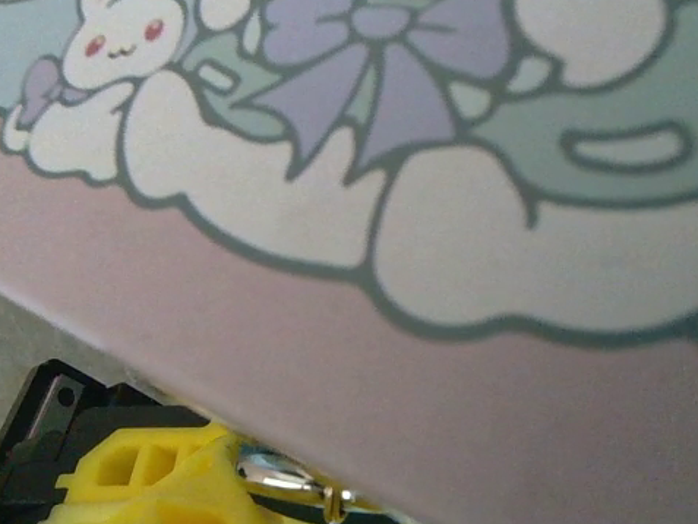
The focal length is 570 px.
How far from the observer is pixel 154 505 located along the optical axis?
7.3 centimetres

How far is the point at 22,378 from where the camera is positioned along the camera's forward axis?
0.39 m

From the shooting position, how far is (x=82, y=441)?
14.6 cm

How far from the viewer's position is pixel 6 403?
1.369ft

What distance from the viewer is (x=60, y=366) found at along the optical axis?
183 millimetres
